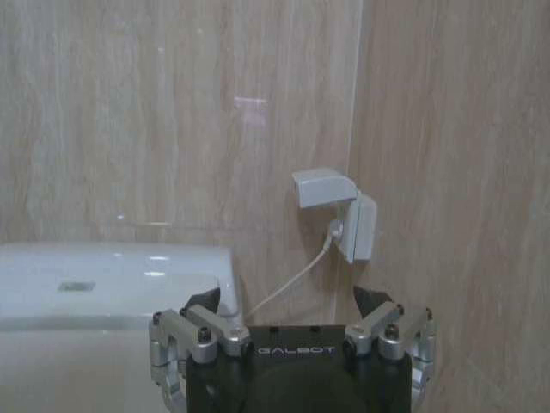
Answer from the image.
the spot at pixel (x=447, y=372) depth from viewpoint ... 35.0 cm
depth reading for the spot at pixel (x=287, y=181) ... 64.8 cm
Distance (the spot at pixel (x=441, y=60), the spot at pixel (x=287, y=181)) ... 35.3 cm
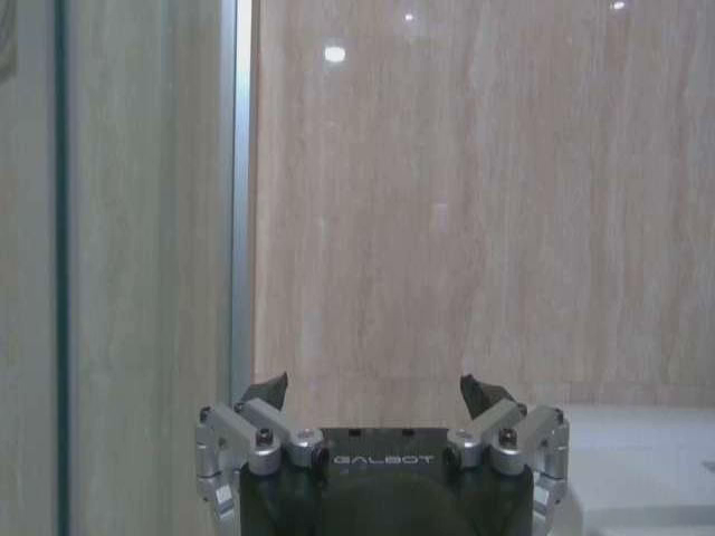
the spot at pixel (x=609, y=242) depth from viewpoint ... 66.1 cm
depth reading for the spot at pixel (x=131, y=32) ... 58.4 cm
Distance (the spot at pixel (x=390, y=264), the spot at pixel (x=683, y=142)) ... 55.7 cm
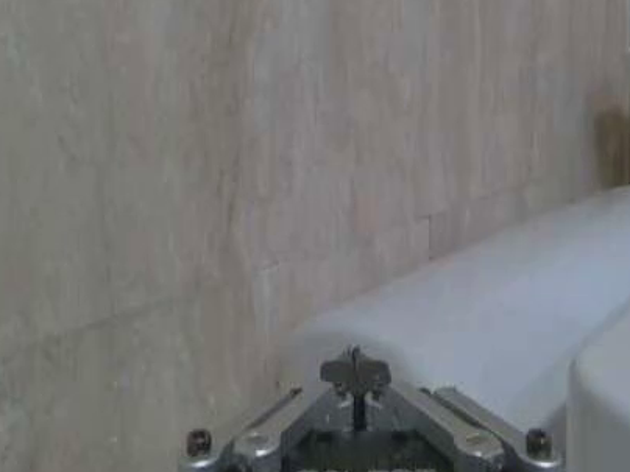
the spot at pixel (x=148, y=302) depth from viewpoint ... 30.6 cm
depth reading for the spot at pixel (x=91, y=225) ... 28.6 cm
Distance (the spot at pixel (x=332, y=94), the spot at pixel (x=228, y=187)) ... 11.1 cm
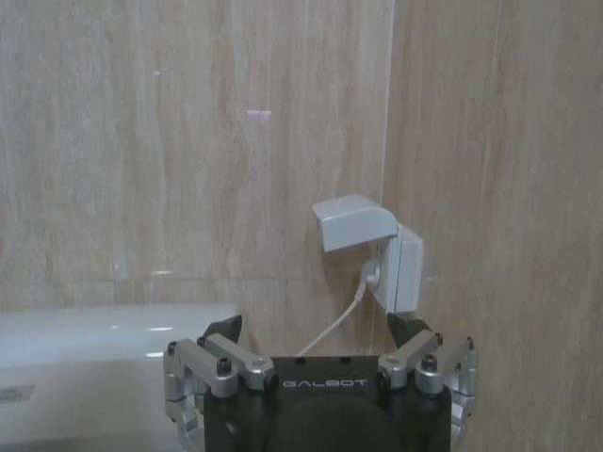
the spot at pixel (x=215, y=26) depth from viewpoint ... 47.8 cm
depth reading for the spot at pixel (x=542, y=64) ... 26.7 cm
Distance (the spot at pixel (x=238, y=107), the spot at pixel (x=215, y=26)) ... 9.7 cm
